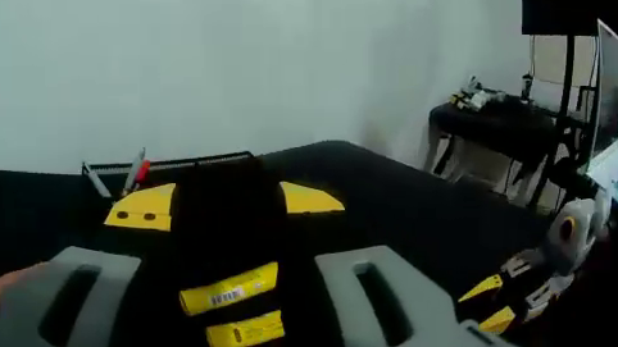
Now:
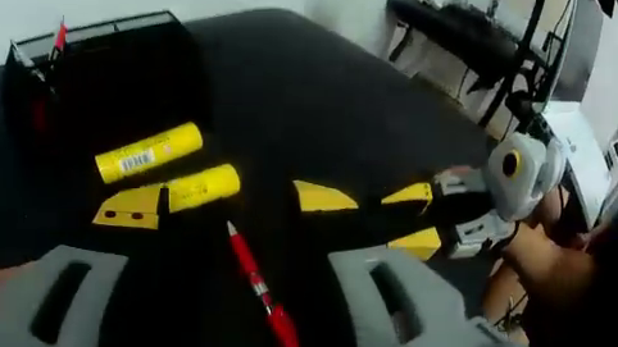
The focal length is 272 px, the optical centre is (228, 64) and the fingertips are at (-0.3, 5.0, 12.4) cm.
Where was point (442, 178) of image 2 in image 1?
[509, 266]
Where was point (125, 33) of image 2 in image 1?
[204, 166]
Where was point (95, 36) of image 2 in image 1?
[176, 168]
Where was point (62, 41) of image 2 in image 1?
[144, 171]
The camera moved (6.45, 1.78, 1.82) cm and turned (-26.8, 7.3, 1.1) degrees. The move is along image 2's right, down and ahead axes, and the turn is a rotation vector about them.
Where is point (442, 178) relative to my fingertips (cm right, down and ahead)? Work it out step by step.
Same point in image 1: (509, 266)
Lens distortion: too large to triangulate
Estimated depth: about 19.3 cm
Right of the camera: about 21.9 cm
Down from the camera: about 11.6 cm
From the fingertips = (right, down, depth) - fingertips = (21.9, 11.6, 19.3) - (-0.3, 5.0, 12.4) = (22.2, 6.6, 6.9) cm
If I closed now, would that point be between the fingertips? no
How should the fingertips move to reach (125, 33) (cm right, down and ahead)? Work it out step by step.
Same point in image 1: (204, 166)
Lens distortion: too large to triangulate
Estimated depth: about 30.4 cm
Right of the camera: about -12.2 cm
Down from the camera: about -3.7 cm
From the fingertips = (right, down, depth) - fingertips = (-12.2, -3.7, 30.4) - (-0.3, 5.0, 12.4) = (-11.9, -8.7, 18.0) cm
If I closed now, would that point be between the fingertips? no
